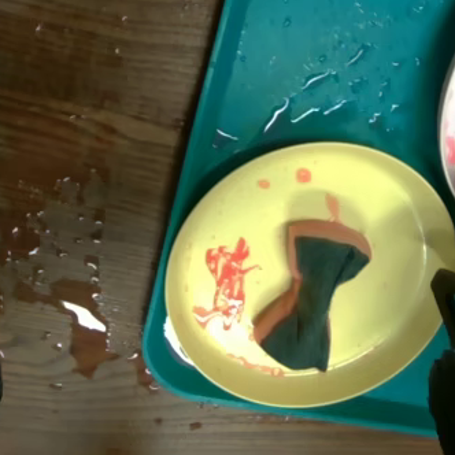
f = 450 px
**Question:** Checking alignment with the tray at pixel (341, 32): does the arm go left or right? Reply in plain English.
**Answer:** Aligning the TCP with the tray at pixel (341, 32) requires a shift to the right.

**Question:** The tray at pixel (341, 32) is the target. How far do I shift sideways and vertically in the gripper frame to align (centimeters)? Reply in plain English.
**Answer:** To center the tray at pixel (341, 32) on the tool axis, the gripper moves 7.1cm to the right and 5.3cm up.

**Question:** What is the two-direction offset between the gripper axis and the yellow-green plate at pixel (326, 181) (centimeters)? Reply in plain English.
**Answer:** In gripper coordinates, pointing the fingers straight at the yellow-green plate at pixel (326, 181) calls for a shift of 6.9cm to the right and 3.3cm down.

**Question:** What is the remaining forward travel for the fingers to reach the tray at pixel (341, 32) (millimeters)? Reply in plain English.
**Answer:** Only counting the approach direction, the tray at pixel (341, 32) is forward of the fingertip plane by 199mm.

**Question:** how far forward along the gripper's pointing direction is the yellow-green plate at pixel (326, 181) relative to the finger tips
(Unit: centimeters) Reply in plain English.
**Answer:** Along where the gripper points, the separation between its tips and the yellow-green plate at pixel (326, 181) is 18.6cm.

